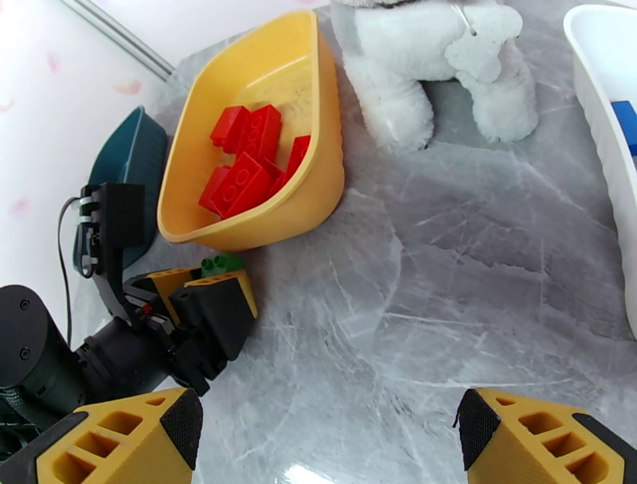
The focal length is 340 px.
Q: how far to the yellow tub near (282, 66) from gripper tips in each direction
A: left: 5.3 cm / up: 10.8 cm / forward: 33.8 cm
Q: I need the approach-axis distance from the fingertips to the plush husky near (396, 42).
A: 13.8 cm
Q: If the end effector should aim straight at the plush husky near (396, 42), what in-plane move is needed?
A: right: 3.7 cm / up: 11.2 cm
